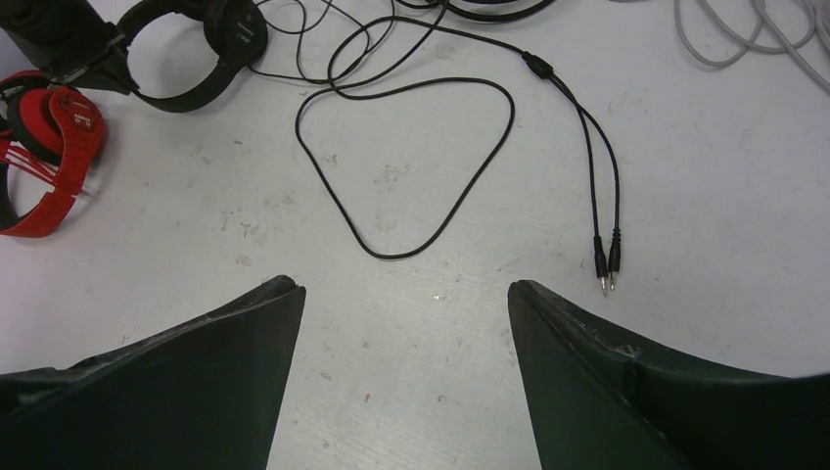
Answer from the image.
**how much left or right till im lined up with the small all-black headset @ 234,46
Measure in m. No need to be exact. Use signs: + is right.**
-0.19

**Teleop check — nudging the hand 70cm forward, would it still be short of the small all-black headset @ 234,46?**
no

